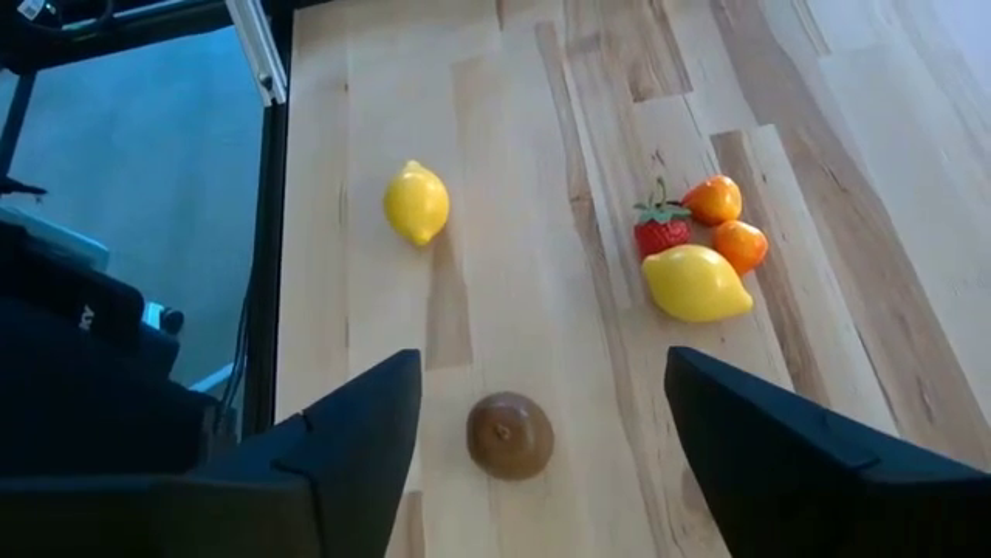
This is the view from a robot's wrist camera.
<question>Should the TCP slide left or right to align with the lemon? Reply in plain English.</question>
<answer>Measured against the claw, the lemon lies left.</answer>
<question>What lateral and vertical jog brings the TCP onto the line toward the brown rounded fruit? Reply in plain English.</question>
<answer>To line the gripper up with the brown rounded fruit, it should move 7 millimeters to the left and 115 millimeters down.</answer>
<question>What is the forward (approach-axis) distance from the jaw tips to the strawberry? Reply in plain English.</question>
<answer>Along the tool axis, the strawberry sits beyond the tool tip by 192 millimeters.</answer>
